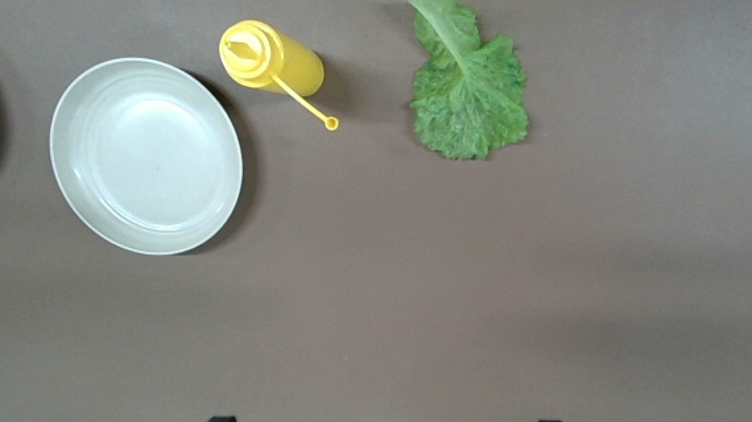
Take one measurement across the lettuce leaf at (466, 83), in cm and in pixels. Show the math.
Real size ≈ 14.3 cm
Edge pixels: (460, 4), (473, 157)
Size in pixels = √((473 − 460)² + (157 − 4)²) = 154 px
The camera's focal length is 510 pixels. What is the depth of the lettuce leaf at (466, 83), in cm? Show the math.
Depth = focal length × real size / size in pixels = 510 × 14.3 / 154 = 47.4 cm
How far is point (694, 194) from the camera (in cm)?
51.6
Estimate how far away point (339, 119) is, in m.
0.519
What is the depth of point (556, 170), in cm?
51.8
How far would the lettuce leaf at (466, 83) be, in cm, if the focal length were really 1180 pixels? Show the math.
Depth = focal length × real size / size in pixels = 1180 × 14.3 / 154 = 109.6 cm
